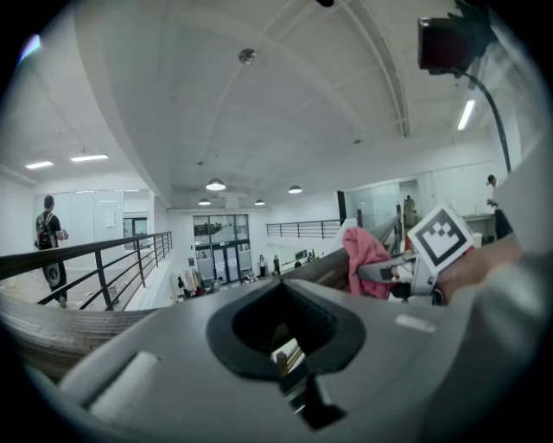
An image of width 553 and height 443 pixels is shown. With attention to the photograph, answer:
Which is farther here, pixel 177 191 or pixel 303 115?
pixel 177 191

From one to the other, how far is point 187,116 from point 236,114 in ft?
3.654

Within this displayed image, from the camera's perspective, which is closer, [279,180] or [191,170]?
[191,170]

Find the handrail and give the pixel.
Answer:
(51,318)

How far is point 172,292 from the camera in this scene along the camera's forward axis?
473.2 cm

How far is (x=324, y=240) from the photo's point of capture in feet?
17.755

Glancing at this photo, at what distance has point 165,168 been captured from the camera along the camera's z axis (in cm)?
305.3

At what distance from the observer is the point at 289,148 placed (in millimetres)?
4134

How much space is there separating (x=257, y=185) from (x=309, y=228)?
358.1 cm

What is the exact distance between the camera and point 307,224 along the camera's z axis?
6.197m

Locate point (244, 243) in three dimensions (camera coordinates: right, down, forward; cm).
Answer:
(-203.7, 187.3, 801.1)

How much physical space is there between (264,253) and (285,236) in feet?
6.868

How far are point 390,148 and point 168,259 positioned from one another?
7.922m

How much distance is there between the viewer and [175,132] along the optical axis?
8.078 feet

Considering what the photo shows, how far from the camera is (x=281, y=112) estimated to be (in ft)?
8.561

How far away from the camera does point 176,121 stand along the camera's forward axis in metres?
2.159

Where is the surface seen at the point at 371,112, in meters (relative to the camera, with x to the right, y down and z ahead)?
(2.320, -2.497, 2.284)

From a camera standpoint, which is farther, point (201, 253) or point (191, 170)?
point (201, 253)
